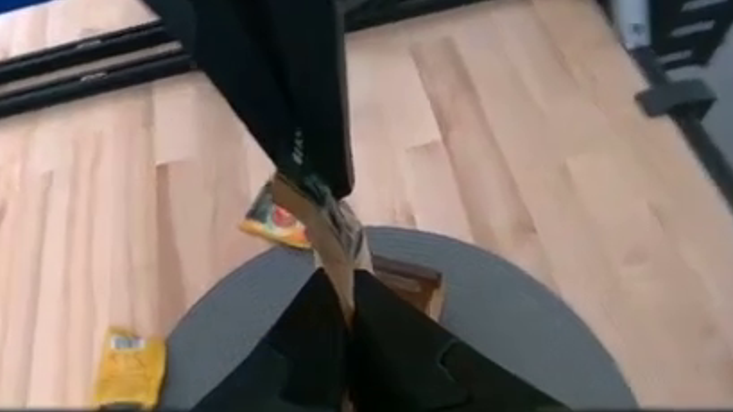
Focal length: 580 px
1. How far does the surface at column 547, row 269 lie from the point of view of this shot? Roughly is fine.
0.48 metres.
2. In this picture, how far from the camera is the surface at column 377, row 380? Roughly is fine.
It's about 0.08 metres away.
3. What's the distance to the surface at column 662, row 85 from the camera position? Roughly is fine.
Around 0.57 metres.
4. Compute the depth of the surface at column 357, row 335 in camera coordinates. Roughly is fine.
Looks like 0.08 metres.
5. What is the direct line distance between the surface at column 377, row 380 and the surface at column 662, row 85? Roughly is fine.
It's about 0.57 metres.
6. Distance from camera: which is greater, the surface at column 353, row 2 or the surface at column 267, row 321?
The surface at column 353, row 2 lies farther out.
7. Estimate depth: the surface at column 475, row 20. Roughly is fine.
About 0.63 metres from the camera.
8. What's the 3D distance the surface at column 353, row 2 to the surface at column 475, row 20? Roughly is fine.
~0.13 metres
